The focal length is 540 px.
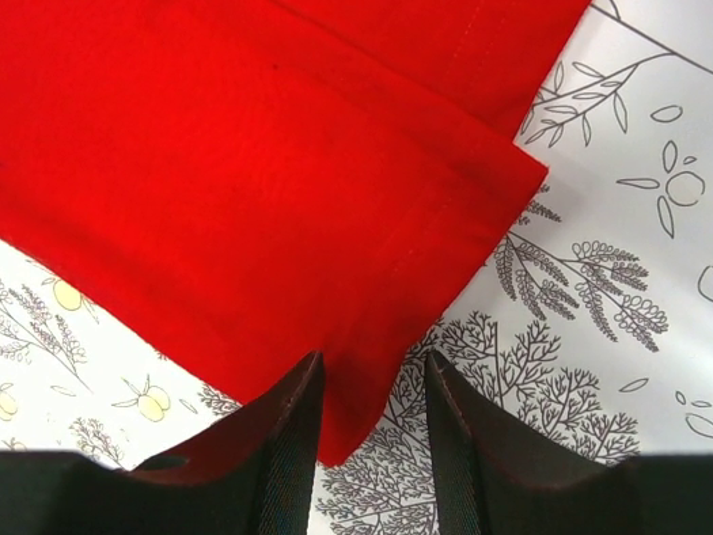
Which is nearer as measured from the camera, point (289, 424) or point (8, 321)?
point (289, 424)

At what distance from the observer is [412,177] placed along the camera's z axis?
137mm

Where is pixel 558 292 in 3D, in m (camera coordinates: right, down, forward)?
(0.053, 0.007, 0.136)

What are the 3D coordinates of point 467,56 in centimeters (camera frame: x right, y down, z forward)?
(2.6, -5.0, 12.7)

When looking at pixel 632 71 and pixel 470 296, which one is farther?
pixel 470 296

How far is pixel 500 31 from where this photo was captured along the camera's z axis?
0.408 feet

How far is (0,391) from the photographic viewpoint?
206 mm

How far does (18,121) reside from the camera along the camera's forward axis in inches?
6.62

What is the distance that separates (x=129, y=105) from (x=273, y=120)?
0.044 metres

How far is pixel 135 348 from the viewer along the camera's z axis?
181mm

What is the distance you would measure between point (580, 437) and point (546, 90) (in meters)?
0.093

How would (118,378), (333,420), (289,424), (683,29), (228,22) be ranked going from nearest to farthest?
(289,424)
(683,29)
(228,22)
(333,420)
(118,378)

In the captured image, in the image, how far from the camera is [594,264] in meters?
0.132

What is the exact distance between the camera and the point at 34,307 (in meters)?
0.190

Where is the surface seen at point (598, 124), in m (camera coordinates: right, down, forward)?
(0.057, -0.034, 0.124)

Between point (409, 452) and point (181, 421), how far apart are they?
0.080 metres

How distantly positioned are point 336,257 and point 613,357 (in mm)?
78

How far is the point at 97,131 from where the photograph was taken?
0.528 feet

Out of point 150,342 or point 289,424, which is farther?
point 150,342

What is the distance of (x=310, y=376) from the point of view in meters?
0.122

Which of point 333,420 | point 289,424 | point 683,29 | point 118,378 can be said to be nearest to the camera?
point 289,424

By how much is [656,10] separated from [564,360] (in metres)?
0.085
